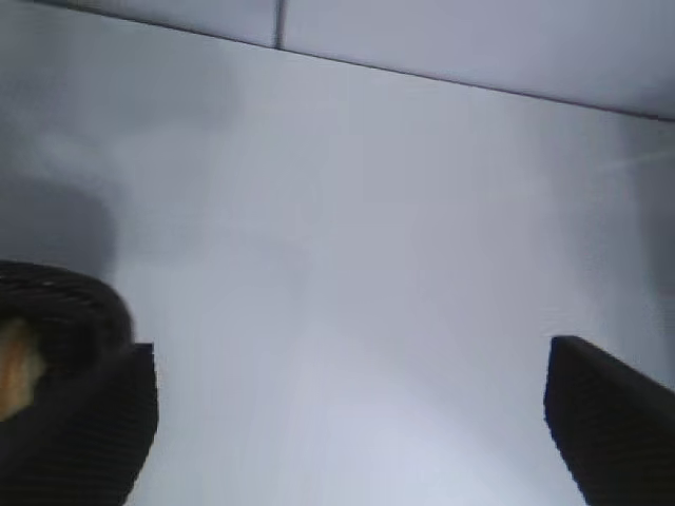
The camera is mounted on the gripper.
Q1. 900 mm — is the surface at column 147, row 272 closer than that to the camera? Return a boolean.
A1. true

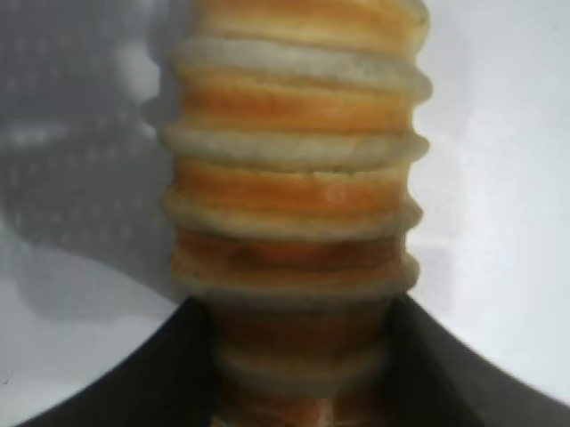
Q2. 40 mm — is the surface at column 182, row 370 closer than that to the camera? Return a boolean.
A2. false

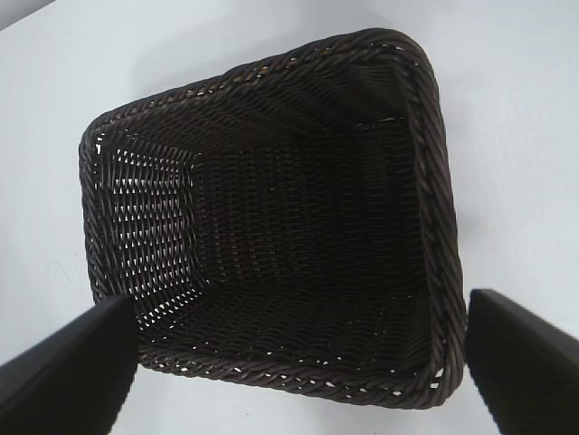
Q3. 500 mm — is the surface at column 392, row 163 closer than that to the camera? Return a boolean.
A3. true

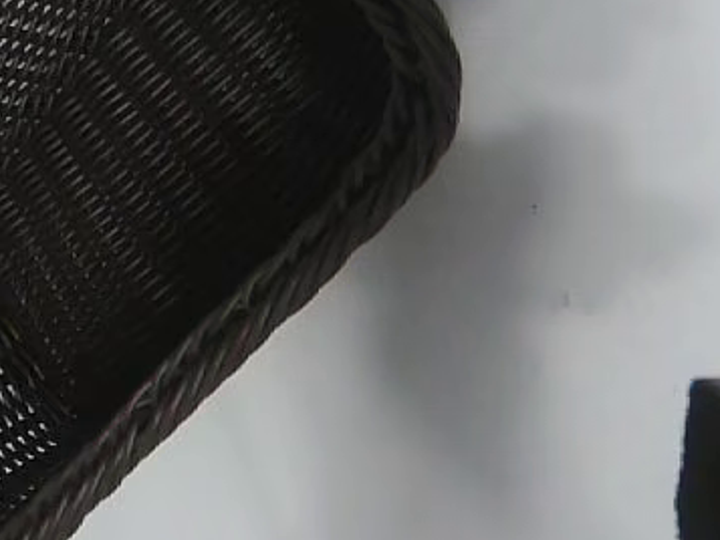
Q4. 200 mm — is the surface at column 299, row 25 closer than that to the camera? Return a boolean.
A4. false

